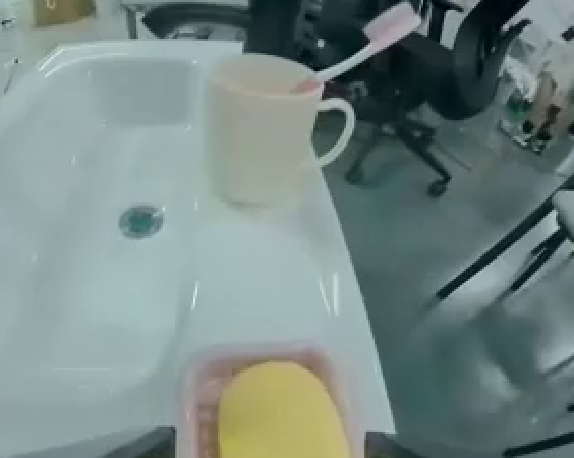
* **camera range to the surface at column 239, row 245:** 9 in
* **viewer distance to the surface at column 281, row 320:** 7 in
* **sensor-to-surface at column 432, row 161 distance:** 46 in
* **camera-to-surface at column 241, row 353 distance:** 6 in
